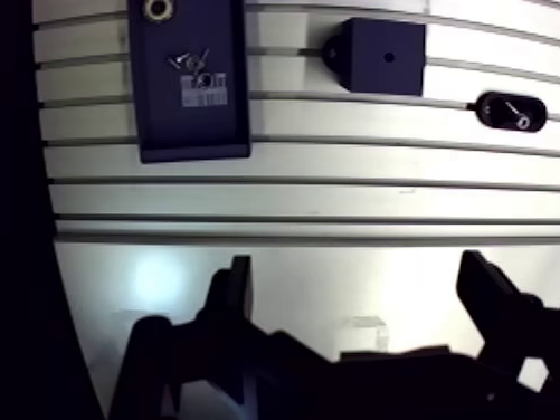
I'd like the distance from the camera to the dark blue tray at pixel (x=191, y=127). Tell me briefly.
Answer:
Around 47.6 centimeters.
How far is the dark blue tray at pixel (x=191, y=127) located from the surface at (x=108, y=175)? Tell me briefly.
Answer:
roughly 12.5 centimeters
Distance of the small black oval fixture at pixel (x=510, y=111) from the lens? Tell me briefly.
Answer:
Looks like 44.6 centimeters.
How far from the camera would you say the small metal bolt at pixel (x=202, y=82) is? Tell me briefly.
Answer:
Estimated at 45.4 centimeters.
